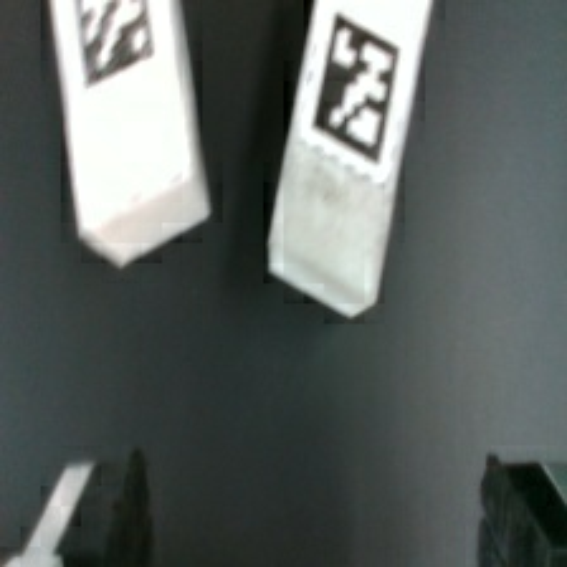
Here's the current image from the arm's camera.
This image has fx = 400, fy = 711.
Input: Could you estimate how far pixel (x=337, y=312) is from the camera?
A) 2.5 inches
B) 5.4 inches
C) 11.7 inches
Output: B)
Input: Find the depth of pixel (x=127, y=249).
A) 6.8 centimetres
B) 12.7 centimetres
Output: B)
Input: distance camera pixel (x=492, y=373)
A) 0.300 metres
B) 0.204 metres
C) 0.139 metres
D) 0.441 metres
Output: C)
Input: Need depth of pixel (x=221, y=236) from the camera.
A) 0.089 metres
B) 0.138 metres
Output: B)
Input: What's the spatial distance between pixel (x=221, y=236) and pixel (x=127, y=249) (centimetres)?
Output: 3.0 centimetres
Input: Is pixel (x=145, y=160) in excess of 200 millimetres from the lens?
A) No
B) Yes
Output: A)
